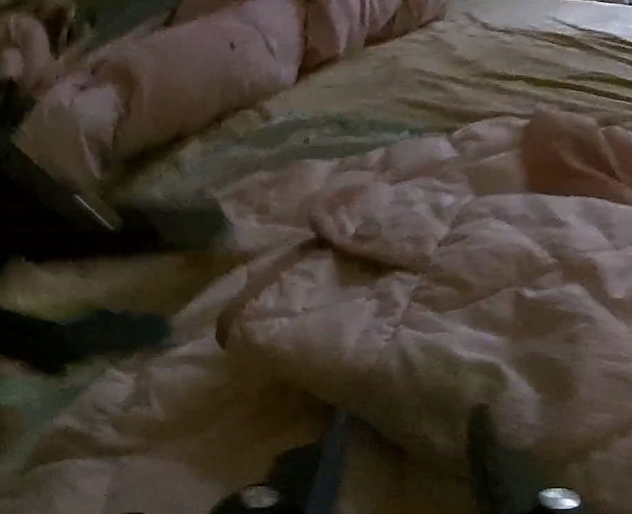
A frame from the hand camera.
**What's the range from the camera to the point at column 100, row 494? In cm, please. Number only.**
16.6

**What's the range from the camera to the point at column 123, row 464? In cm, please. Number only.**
17.9

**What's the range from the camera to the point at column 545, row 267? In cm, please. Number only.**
14.2

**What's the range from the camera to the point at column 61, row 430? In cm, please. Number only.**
20.4

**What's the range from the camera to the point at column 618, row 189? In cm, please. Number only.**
20.3

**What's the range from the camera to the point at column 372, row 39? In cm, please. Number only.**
89.3

